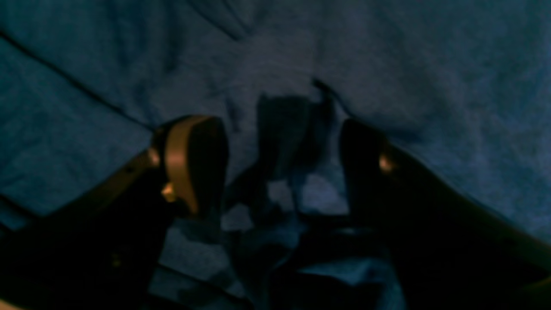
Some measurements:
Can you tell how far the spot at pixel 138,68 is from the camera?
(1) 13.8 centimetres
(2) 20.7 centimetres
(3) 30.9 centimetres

1

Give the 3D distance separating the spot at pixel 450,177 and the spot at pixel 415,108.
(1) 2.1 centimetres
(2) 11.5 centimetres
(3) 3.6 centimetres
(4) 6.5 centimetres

3

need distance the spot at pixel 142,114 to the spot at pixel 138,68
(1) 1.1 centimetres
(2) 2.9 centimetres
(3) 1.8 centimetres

2

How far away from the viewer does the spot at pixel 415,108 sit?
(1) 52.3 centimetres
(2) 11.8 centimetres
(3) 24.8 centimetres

2

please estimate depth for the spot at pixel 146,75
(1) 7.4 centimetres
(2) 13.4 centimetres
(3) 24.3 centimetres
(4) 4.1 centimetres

2

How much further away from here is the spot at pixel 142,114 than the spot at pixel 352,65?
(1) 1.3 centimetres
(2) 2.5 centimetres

2

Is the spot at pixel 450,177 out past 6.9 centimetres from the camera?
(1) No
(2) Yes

2

